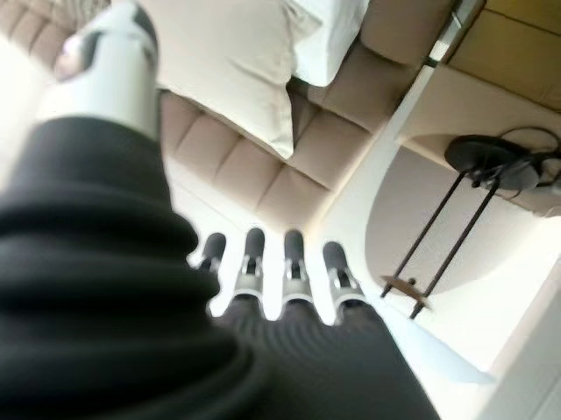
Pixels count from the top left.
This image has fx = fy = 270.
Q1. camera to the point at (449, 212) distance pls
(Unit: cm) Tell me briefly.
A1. 70.0 cm.

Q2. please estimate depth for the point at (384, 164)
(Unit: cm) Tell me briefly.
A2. Roughly 76.6 cm.

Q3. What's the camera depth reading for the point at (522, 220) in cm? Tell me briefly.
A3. Close to 67.3 cm.

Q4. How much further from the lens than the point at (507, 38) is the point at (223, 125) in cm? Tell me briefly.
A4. The point at (223, 125) is 44.2 cm farther back.

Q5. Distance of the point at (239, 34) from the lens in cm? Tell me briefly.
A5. It's roughly 60.2 cm from the lens.

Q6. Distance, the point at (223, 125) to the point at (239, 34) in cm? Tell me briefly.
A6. It comes to 32.8 cm.

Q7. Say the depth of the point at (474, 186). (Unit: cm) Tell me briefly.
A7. Roughly 63.0 cm from the viewpoint.

